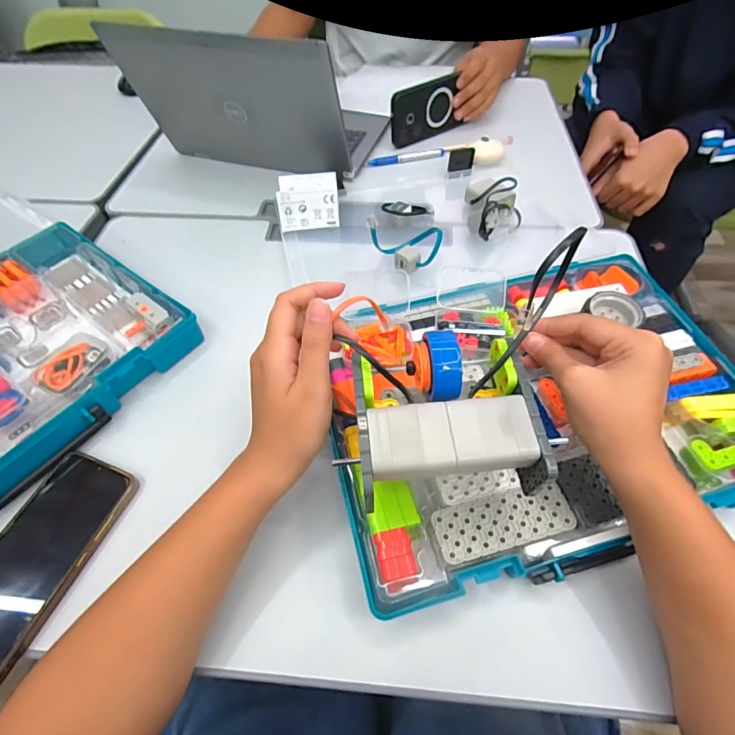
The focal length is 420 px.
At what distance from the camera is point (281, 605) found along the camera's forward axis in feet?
1.03

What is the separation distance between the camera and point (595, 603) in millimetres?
308

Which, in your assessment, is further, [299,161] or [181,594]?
[299,161]

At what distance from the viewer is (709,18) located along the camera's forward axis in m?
0.70

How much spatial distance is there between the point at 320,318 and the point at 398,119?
1.639 feet

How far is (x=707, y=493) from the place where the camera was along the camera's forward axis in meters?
0.32

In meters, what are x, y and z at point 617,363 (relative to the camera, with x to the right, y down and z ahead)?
(0.162, -0.003, 0.269)

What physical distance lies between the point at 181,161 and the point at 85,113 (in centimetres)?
89.9

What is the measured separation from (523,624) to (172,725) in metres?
0.35

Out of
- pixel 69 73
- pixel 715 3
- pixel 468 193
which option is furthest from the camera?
pixel 69 73

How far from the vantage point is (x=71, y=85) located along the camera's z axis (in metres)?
1.16

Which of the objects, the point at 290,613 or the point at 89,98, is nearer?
the point at 290,613

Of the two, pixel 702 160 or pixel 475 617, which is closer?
pixel 475 617

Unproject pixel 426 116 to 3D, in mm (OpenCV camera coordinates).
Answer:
(91, -388, 642)

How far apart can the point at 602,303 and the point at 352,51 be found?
2.853ft

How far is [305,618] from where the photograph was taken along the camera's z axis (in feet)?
1.02

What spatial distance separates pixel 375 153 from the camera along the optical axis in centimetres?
64.7

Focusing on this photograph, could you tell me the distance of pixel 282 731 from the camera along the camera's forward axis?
15.03 inches

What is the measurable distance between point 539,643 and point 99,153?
1.62 m

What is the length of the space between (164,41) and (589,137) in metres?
0.69

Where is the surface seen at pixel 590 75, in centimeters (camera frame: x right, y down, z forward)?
(45.2, -59.2, 84.4)

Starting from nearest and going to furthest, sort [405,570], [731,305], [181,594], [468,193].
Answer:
[181,594] → [405,570] → [468,193] → [731,305]

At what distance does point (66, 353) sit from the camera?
0.39 metres
